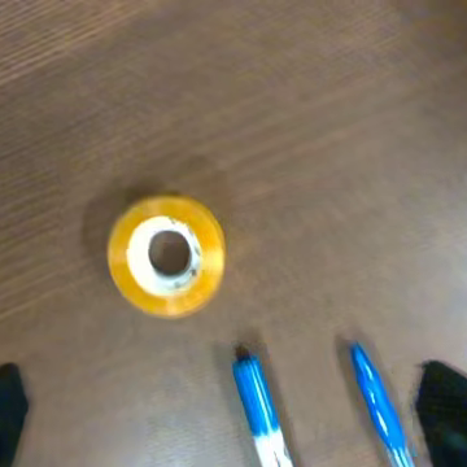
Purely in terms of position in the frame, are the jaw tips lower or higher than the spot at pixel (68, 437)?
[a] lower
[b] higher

[b]

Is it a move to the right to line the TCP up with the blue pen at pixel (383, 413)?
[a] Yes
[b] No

[a]

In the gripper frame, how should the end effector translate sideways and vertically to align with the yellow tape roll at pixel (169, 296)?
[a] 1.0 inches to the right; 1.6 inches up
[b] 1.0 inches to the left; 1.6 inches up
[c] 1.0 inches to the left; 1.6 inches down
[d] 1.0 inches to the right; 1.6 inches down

[c]

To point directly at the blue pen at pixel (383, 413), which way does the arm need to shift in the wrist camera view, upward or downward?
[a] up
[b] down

[b]

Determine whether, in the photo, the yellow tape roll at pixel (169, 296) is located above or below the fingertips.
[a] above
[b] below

[a]

